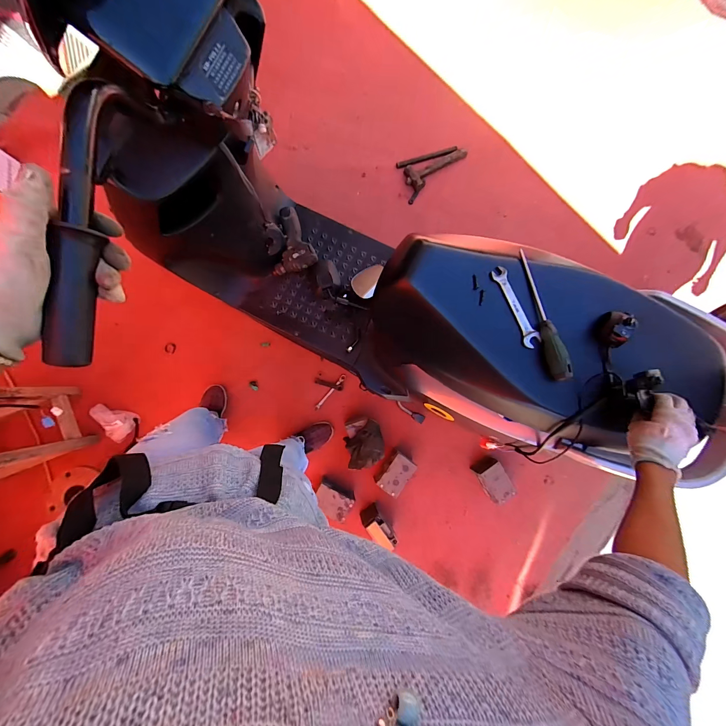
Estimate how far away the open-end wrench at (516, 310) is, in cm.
56.7
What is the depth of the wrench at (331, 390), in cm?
127.9
